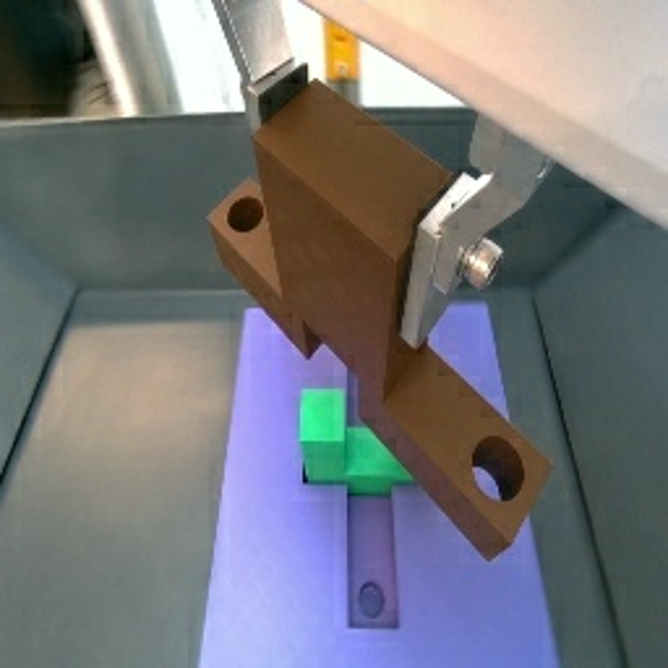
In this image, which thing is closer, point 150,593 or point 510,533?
point 510,533

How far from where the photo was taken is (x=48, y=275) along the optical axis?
463 millimetres

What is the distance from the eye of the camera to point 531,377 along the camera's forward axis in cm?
40.5

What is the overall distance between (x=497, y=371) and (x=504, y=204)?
276 mm

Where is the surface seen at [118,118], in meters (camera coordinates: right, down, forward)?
(-0.192, -0.149, 0.372)

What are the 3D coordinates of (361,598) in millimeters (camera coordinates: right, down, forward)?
(26, 148, 300)

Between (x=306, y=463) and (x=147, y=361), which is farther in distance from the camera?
(x=147, y=361)

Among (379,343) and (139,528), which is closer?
(379,343)

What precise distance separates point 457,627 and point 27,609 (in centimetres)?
34.0

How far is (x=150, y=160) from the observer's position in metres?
0.389

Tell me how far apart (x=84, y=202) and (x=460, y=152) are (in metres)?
0.379

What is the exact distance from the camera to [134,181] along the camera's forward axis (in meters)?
0.403

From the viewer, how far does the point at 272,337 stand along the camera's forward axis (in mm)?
377

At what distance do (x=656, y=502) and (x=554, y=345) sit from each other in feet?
0.450

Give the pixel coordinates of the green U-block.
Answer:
(345, 444)

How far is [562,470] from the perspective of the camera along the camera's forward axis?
36.2 cm

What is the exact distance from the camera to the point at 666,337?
12.38 inches

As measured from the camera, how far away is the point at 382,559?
30.6 cm
